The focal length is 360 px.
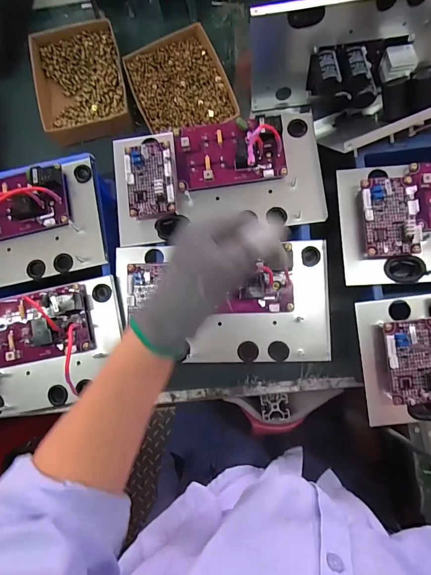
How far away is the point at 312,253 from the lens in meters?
0.446

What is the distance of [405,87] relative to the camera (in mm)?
446

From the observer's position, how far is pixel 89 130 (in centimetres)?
58.7

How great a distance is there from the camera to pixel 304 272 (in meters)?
0.441

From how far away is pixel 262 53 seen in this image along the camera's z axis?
0.551 m

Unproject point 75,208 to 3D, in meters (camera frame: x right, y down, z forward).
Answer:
(-0.190, -0.107, 0.487)

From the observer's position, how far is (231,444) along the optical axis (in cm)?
58.0

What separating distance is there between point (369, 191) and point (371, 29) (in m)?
0.277

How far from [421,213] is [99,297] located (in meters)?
0.407

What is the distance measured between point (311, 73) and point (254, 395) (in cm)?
47.8

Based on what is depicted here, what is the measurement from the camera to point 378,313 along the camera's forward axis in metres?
0.425

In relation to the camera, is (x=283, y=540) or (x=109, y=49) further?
(x=109, y=49)

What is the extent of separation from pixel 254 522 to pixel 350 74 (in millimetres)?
550

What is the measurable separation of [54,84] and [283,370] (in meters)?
0.597

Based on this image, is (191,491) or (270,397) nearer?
(191,491)

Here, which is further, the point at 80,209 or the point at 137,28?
the point at 137,28

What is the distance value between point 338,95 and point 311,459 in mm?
758

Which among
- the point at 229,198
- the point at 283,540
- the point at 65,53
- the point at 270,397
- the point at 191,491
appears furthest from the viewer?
the point at 65,53

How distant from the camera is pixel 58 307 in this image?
43.6 cm

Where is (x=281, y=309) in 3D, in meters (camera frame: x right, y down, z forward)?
(0.079, 0.027, 0.434)

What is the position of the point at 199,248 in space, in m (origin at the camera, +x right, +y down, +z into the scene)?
(-0.011, -0.028, 0.260)

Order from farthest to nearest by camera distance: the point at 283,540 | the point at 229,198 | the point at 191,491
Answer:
1. the point at 229,198
2. the point at 191,491
3. the point at 283,540

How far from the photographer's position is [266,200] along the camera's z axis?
45.7 centimetres
